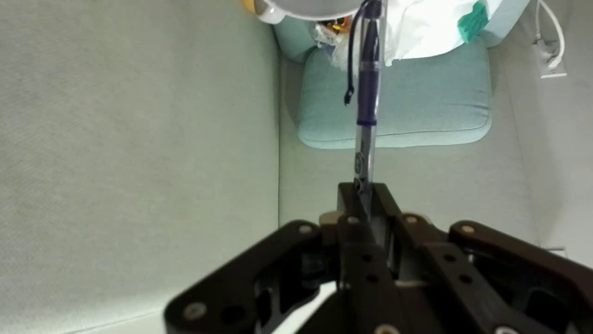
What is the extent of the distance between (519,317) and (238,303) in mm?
65

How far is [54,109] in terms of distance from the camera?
23.9 cm

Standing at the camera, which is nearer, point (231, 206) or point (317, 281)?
point (317, 281)

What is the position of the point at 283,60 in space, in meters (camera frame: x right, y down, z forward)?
(-0.048, -0.330, 1.034)

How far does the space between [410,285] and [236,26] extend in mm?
640

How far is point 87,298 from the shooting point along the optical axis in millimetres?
261

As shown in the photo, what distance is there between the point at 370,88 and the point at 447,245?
0.076 m

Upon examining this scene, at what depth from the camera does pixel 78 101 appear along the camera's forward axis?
0.853ft

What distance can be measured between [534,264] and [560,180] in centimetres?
94.4

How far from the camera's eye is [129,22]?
32.7cm

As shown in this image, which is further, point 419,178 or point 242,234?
point 419,178

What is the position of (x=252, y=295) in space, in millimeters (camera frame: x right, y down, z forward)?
(-13, 34, 91)

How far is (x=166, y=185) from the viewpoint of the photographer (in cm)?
37.9

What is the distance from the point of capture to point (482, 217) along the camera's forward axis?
33.61 inches

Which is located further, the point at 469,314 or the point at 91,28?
the point at 91,28

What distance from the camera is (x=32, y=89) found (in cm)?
22.3

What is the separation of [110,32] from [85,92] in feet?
0.222

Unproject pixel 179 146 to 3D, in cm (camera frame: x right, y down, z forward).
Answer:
(-14.5, -2.7, 40.8)

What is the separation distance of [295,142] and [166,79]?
602mm

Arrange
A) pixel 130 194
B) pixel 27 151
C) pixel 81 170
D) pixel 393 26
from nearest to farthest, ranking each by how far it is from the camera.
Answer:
pixel 27 151 → pixel 81 170 → pixel 130 194 → pixel 393 26

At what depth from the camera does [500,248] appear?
0.356ft

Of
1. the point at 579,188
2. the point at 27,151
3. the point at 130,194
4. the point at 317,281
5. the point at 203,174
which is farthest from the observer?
the point at 579,188

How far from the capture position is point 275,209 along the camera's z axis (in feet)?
2.985
